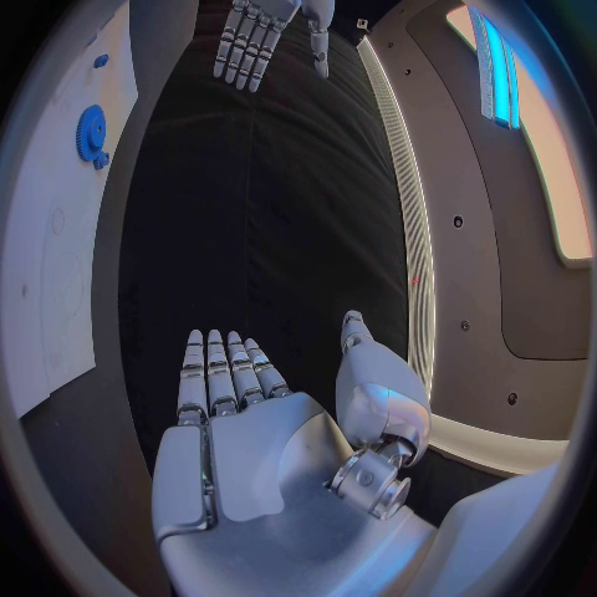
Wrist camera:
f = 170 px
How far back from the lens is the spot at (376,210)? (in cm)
103.0 cm
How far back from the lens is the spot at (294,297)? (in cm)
71.6 cm
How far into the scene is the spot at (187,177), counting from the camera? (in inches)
20.3 in
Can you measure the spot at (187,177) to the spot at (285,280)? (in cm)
53.1 cm
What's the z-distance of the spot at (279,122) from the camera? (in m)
0.698 m
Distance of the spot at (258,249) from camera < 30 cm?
no
